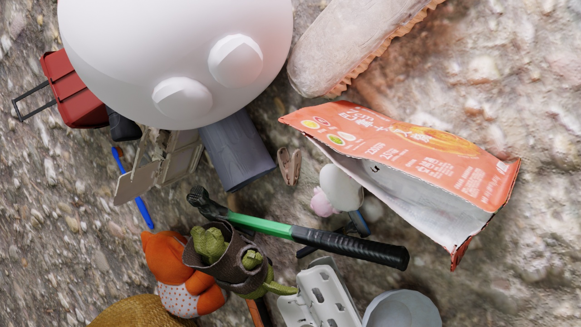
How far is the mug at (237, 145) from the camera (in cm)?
63.6
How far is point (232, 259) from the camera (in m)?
0.58
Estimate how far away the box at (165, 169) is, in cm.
63.2
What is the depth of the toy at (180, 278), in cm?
76.4
